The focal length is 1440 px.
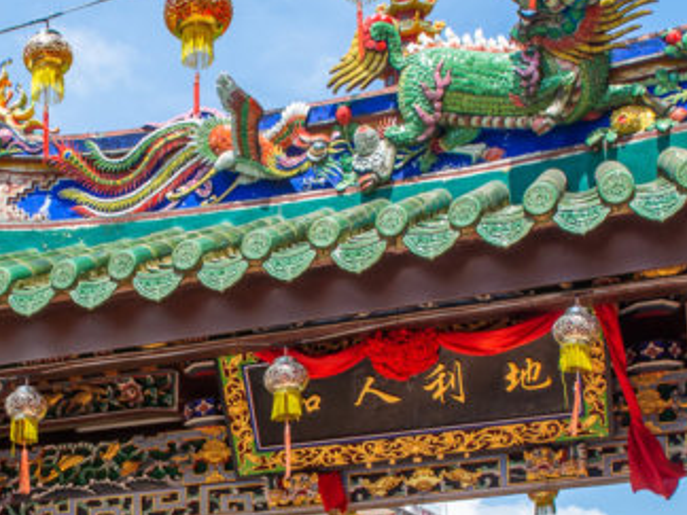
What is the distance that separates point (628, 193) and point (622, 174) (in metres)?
0.09

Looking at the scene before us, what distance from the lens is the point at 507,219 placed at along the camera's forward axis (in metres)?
6.04

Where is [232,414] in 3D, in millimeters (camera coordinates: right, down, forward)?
(-582, 822, 7507)

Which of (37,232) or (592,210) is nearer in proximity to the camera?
(592,210)

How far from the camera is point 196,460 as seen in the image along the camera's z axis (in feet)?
25.5

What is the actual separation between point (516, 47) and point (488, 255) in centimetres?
143

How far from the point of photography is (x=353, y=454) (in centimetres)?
738

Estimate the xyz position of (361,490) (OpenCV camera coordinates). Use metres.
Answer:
(0.09, 1.21, 7.48)

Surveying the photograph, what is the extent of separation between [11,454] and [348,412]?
2.11 m

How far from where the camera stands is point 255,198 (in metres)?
7.73

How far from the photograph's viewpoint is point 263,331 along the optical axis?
23.1 ft

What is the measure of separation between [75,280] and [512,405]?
2.18 m

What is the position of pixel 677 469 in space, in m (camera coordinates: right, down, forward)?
(1.58, 1.02, 7.04)

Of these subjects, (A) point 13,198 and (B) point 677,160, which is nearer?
(B) point 677,160

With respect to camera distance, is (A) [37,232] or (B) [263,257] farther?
(A) [37,232]

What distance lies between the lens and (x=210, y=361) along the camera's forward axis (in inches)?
299

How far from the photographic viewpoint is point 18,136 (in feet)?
27.0

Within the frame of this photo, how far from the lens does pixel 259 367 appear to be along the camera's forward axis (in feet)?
24.1

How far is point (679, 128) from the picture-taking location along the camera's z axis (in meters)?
6.97

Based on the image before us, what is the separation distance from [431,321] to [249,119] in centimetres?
150

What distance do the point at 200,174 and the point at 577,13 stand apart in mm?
2178
